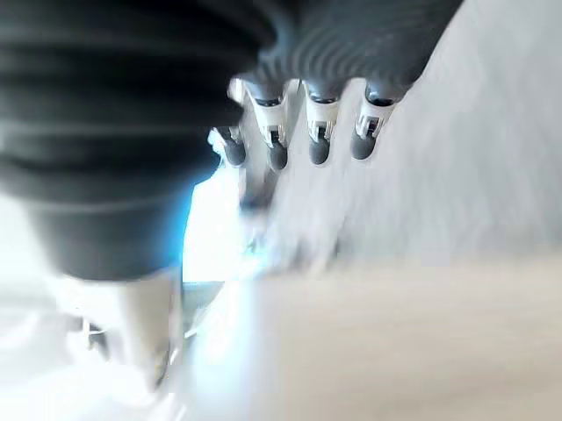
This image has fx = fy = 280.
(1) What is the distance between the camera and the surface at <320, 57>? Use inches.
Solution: 3.0
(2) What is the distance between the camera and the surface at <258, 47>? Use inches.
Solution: 2.5
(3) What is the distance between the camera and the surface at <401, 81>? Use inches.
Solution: 3.9
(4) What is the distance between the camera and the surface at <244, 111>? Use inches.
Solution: 2.9
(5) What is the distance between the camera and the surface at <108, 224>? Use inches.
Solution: 2.6
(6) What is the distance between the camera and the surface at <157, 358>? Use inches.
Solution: 4.9
